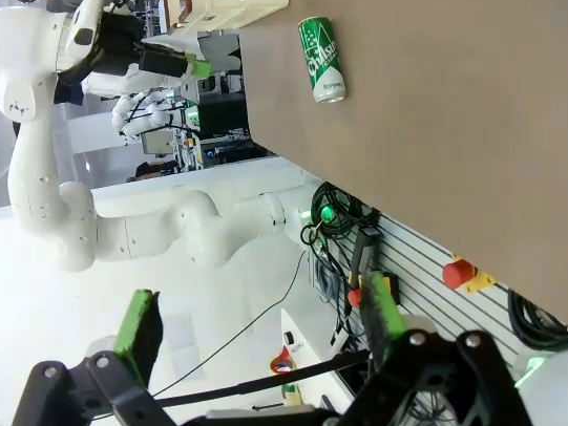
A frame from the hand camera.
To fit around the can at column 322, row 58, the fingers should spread 5.1 centimeters.
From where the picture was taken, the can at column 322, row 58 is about 54.5 centimeters away.
